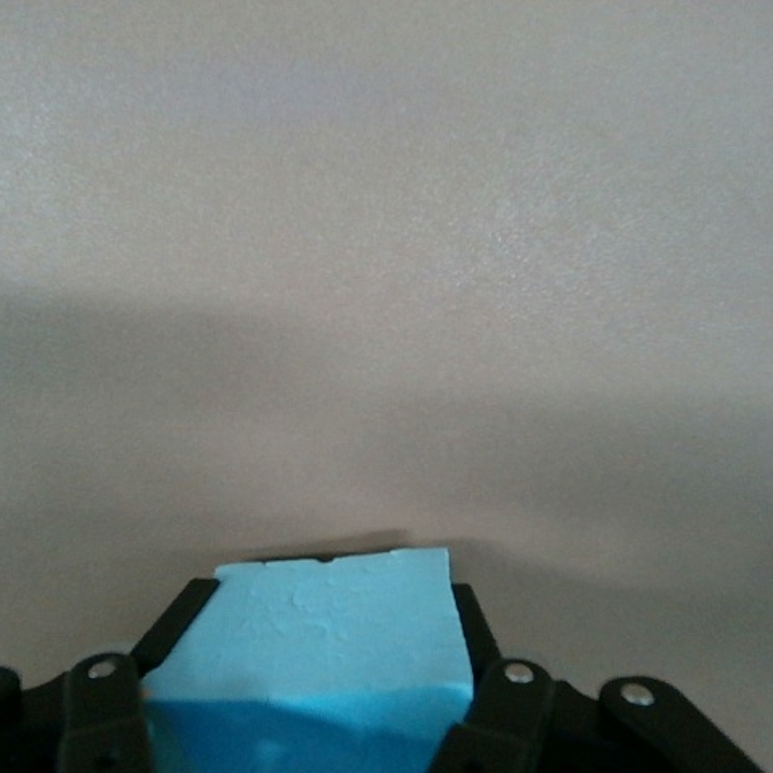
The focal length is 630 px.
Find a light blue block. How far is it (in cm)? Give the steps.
Position in the image: (319, 667)
Endpoints: (166, 661), (467, 661)
Apparent size = 467 - 166 = 301 px
Actual size ~ 5.5 cm
Depth = focal length * actual size / apparent size = 630 * 5.5 / 301 = 11.5 cm
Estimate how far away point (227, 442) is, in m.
0.165
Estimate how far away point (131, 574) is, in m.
0.168
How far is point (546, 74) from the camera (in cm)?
15.8
